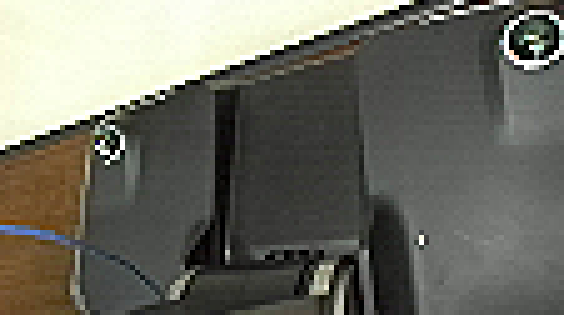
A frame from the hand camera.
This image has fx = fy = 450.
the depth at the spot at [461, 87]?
42.9 cm
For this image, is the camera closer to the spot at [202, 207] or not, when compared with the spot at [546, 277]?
No
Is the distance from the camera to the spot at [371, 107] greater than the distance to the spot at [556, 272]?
Yes
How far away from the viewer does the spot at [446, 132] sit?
42.7 cm
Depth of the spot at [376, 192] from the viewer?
44.0 cm
